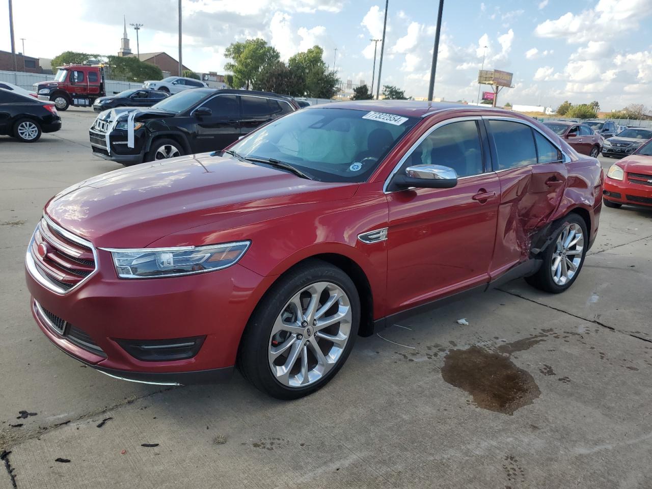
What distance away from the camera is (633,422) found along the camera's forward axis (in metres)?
2.96

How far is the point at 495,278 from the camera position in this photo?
13.3 ft

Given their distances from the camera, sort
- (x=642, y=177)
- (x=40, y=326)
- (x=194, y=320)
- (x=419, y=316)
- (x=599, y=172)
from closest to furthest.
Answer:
(x=194, y=320) → (x=40, y=326) → (x=419, y=316) → (x=599, y=172) → (x=642, y=177)

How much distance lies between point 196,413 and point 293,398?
0.54 metres

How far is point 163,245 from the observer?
2.41m

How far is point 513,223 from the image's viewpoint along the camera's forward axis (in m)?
4.11

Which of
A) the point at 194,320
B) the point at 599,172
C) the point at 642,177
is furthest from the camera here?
the point at 642,177

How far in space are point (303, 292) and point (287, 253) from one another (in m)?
0.29

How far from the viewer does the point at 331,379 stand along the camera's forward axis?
3.17 metres

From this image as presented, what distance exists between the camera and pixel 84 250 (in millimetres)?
2518

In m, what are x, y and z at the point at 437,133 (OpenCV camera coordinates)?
(0.78, -0.78, 3.60)

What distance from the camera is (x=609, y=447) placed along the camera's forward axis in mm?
2721

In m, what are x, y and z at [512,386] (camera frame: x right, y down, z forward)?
(1.19, 0.91, 3.28)

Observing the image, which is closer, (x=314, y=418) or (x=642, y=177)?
(x=314, y=418)

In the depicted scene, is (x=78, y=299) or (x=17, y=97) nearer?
(x=78, y=299)

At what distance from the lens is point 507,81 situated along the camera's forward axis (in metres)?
72.6

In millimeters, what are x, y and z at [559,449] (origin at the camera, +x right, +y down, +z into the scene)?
(1222, 1070, 2689)

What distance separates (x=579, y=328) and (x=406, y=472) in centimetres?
251

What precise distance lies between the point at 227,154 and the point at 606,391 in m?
3.15

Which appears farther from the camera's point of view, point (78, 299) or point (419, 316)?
point (419, 316)

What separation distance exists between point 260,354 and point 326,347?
22.8 inches

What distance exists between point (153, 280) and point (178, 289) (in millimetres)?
126

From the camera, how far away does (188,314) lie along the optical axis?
241 cm
